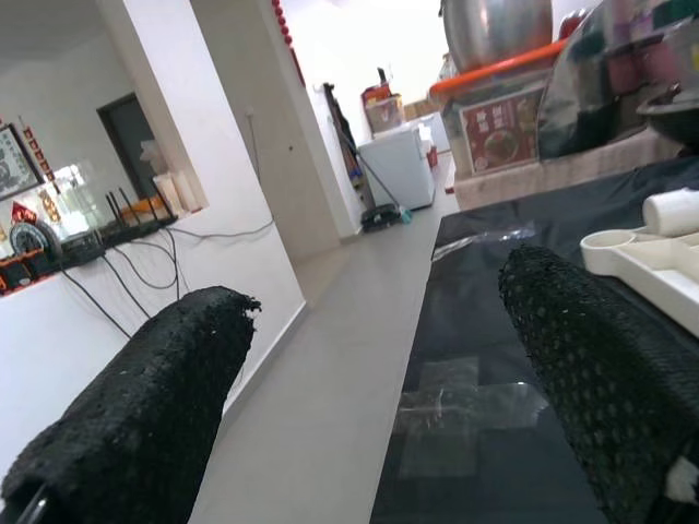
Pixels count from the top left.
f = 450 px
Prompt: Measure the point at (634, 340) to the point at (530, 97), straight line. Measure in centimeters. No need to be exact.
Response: The direct distance between the point at (634, 340) and the point at (530, 97) works out to 122 cm.

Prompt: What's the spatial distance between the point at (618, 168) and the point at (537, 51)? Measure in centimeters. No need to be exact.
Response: The distance separating the point at (618, 168) and the point at (537, 51) is roughly 35 cm.

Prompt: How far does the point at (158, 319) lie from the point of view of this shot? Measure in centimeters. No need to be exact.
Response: The scene depth at the point at (158, 319) is 8 cm.

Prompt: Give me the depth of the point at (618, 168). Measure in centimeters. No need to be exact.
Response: The range from the camera to the point at (618, 168) is 109 cm.

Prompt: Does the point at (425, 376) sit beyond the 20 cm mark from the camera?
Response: yes

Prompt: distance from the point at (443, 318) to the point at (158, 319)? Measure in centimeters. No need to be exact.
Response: The estimated distance from the point at (158, 319) to the point at (443, 318) is 50 cm.

